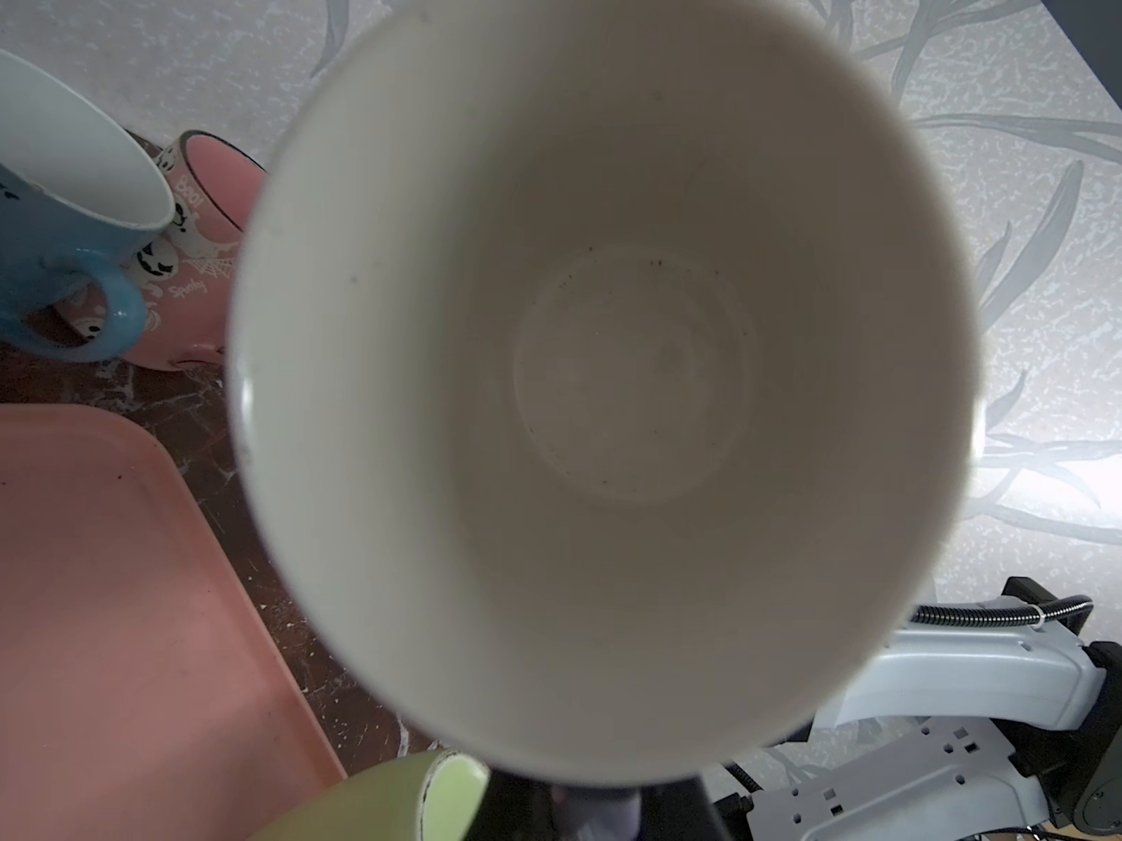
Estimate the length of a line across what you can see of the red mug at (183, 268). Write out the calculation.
True size: about 13.8 cm
Edge pixels: (160, 370), (214, 136)
Size in the image = sqrt((214 - 160)^2 + (370 - 136)^2) = 240 px
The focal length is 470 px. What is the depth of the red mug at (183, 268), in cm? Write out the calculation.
Depth = focal length * true size / size in the image = 470 * 13.8 / 240 = 27.0 cm
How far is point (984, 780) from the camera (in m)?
0.317
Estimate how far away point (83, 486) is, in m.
0.234
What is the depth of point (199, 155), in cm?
27.1
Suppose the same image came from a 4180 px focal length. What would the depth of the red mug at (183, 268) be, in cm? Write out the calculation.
Depth = focal length * true size / size in the image = 4180 * 13.8 / 240 = 240.3 cm
